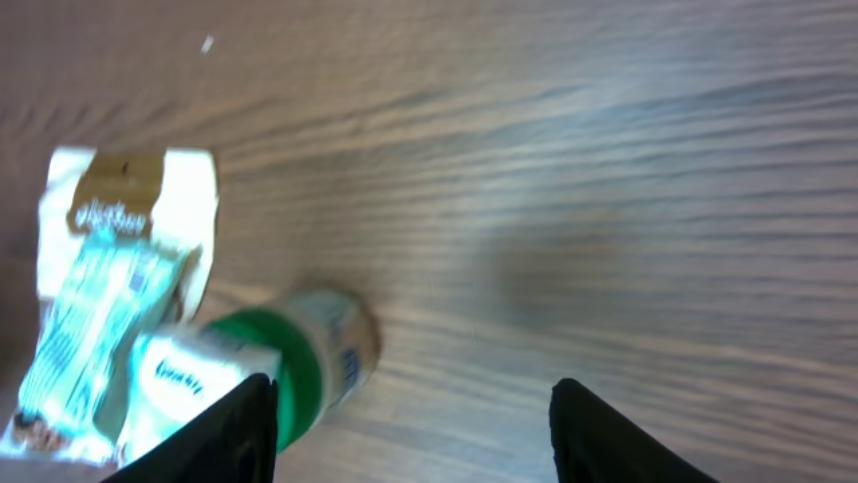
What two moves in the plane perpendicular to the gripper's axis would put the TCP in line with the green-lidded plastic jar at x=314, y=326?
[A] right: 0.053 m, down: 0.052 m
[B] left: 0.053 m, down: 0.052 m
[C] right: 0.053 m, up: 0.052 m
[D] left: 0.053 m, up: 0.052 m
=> B
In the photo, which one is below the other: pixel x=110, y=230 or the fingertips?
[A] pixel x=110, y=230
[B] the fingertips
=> B
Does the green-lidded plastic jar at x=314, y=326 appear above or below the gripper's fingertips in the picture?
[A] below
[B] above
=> B
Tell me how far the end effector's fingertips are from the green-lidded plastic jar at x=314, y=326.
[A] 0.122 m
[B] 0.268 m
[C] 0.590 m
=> A
